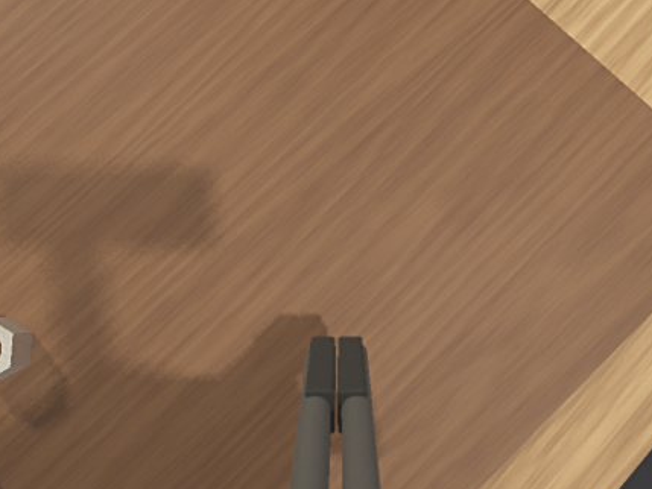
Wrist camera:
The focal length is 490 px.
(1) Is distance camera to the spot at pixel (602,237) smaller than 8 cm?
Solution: no
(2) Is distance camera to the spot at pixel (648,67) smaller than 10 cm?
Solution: no
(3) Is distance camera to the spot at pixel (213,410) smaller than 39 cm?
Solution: yes
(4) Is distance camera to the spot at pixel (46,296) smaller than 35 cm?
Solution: yes
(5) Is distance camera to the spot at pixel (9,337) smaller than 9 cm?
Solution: no
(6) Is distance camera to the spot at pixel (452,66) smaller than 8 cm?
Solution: no
